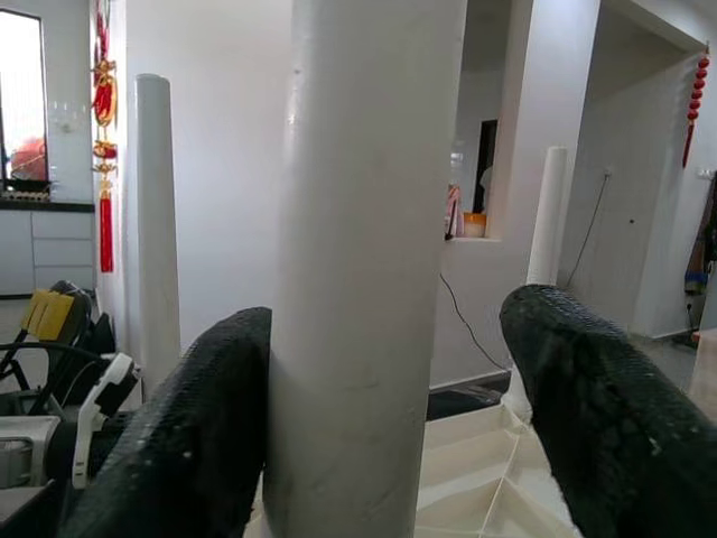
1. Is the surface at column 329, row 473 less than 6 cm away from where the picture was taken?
No.
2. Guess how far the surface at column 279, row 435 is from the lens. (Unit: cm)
Approximately 7.6 cm.
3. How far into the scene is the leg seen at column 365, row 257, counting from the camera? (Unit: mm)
About 71 mm from the camera.
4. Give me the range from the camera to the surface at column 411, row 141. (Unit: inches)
Somewhere near 2.8 in.
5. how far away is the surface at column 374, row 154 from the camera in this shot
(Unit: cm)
Roughly 6.9 cm from the viewpoint.
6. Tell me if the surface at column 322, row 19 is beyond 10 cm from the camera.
No.
